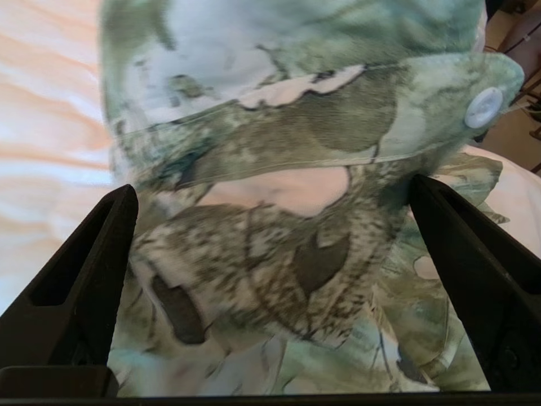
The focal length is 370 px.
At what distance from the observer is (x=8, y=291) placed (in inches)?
8.46

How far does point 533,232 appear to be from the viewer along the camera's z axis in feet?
1.365

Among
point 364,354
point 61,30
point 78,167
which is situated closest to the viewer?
point 364,354

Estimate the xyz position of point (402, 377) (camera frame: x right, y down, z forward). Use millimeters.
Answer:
(74, 99, 212)

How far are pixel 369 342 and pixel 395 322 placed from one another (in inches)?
2.44

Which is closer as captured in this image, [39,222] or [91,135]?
[39,222]

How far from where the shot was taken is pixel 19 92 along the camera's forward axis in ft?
1.007

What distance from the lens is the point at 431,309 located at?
0.855 ft

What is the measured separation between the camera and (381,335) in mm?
221

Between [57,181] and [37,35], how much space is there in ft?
0.630

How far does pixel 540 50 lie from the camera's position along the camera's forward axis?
1.349m

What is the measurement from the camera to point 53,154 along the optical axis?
0.922ft

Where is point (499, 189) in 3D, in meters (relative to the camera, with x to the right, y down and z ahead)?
(0.257, -0.015, 0.432)

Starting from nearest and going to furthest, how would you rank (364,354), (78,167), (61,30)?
(364,354), (78,167), (61,30)

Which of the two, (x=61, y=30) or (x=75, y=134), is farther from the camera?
(x=61, y=30)

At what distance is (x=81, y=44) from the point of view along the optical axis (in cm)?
36.7

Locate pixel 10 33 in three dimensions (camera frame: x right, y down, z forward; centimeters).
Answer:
(-26.1, -17.1, 34.6)

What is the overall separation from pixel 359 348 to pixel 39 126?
0.298 metres

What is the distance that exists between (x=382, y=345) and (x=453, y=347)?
6.6cm

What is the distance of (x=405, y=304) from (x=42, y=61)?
1.275 ft

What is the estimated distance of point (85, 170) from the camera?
0.927 feet

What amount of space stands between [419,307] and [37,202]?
0.941 ft

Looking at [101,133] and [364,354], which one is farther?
[101,133]
